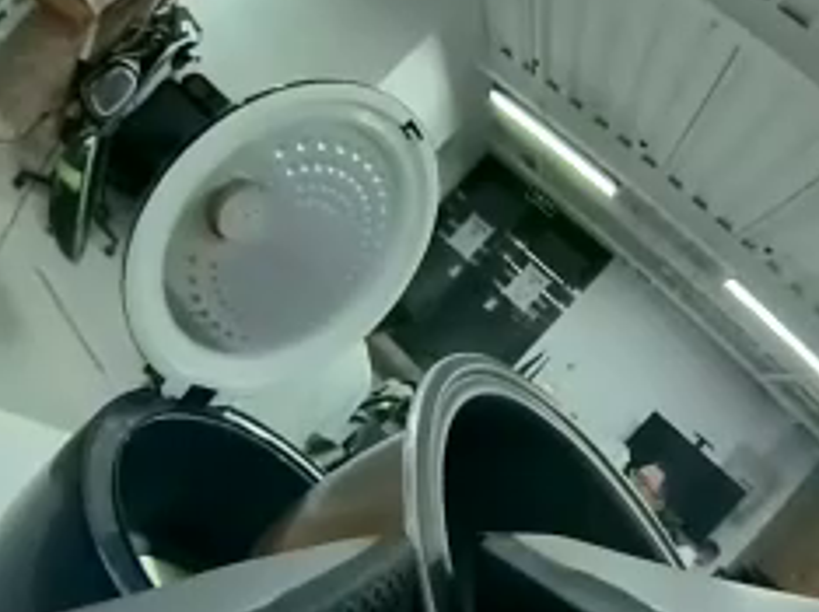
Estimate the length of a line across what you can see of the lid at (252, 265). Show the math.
Actual size ≈ 26.1 cm
Endpoints: (153, 365), (408, 110)
Size in the image = sqrt((408 - 153)^2 + (365 - 110)^2) = 361 px
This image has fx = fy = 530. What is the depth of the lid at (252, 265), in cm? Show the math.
Distance from the camera = focal length * actual size / size in the image = 530 * 26.1 / 361 = 38.3 cm
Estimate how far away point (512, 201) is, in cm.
520.4
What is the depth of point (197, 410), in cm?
37.6
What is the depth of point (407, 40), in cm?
343.4
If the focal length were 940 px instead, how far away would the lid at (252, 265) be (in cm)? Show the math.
Distance from the camera = focal length * actual size / size in the image = 940 * 26.1 / 361 = 68.0 cm
